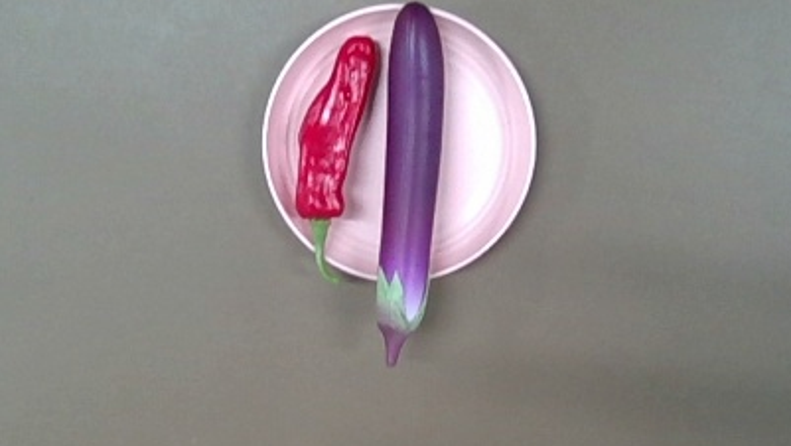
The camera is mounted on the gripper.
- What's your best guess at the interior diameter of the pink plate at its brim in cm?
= 18.6
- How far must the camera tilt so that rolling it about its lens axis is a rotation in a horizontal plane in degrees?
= 8
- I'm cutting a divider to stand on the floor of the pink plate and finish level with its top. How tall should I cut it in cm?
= 1.8
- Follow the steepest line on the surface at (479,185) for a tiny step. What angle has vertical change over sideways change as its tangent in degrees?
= 6
